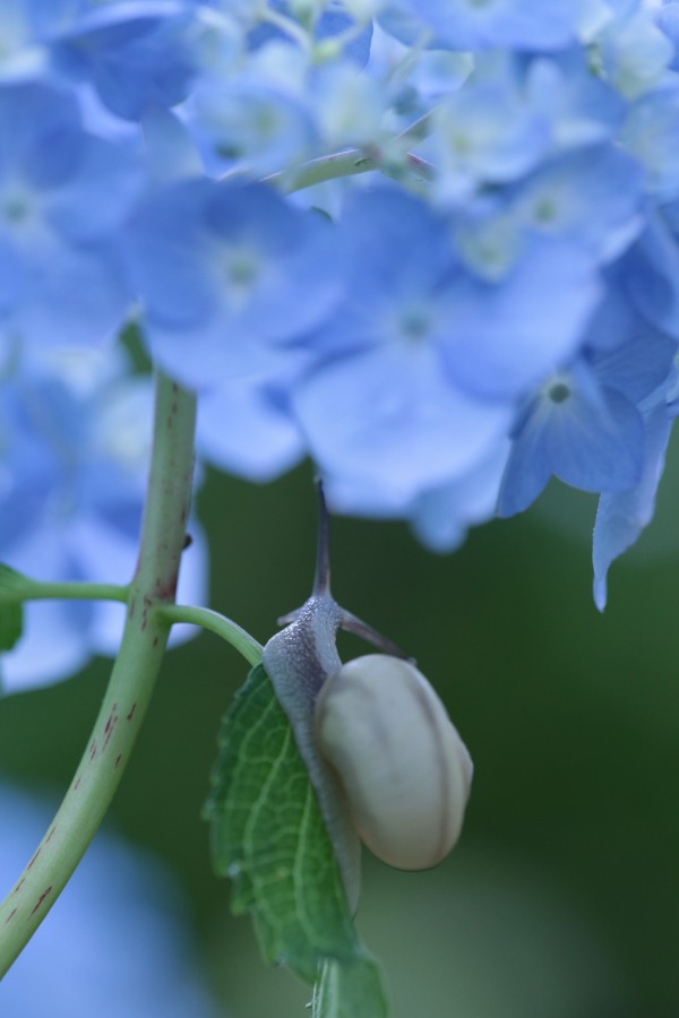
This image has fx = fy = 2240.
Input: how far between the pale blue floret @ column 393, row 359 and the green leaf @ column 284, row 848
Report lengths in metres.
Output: 0.053 metres
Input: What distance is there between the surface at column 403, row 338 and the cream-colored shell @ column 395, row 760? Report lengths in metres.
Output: 0.046 metres
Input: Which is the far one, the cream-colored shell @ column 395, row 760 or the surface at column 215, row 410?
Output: the surface at column 215, row 410
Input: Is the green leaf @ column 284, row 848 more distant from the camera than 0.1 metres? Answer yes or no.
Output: yes
